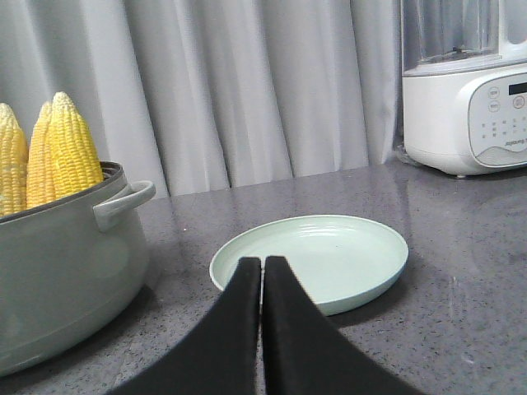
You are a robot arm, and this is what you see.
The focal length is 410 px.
Operator: Where would the pale plate at x=344, y=258 land, bottom or top, once the image is given a quarter-turn clockwise?
[A] bottom
[B] top
Robot: A
Operator: Is the pixel column number of the pot at x=74, y=255 lower than that of the image's centre column?
[A] yes
[B] no
Robot: A
